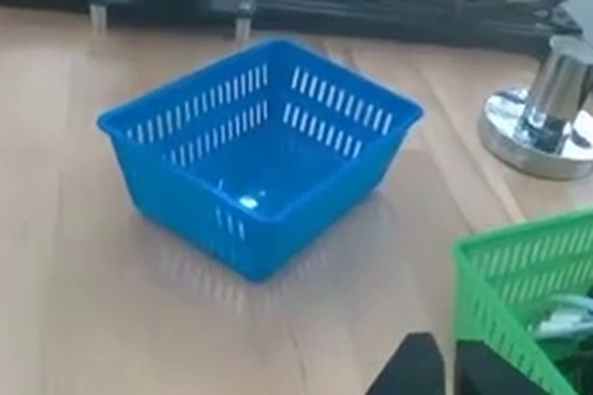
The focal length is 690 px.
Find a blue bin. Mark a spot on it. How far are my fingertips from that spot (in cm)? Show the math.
Where the fingertips would meet: at (467, 380), depth ≈ 10.9 cm
Blue bin: at (259, 144), depth ≈ 45.2 cm
Ahead = object depth - fingertip depth = 45.2 - 10.9 = 34.3 cm
Right of the fingertips ≈ -10.3 cm
Down from the fingertips ≈ -9.5 cm
Straight-line distance = sqrt(ahead^2 + right^2 + down^2) = sqrt(34.3^2 + (-10.3)^2 + (-9.5)^2) = 37.1 cm
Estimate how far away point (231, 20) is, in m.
0.548
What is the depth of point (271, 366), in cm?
32.6
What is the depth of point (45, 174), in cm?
38.6
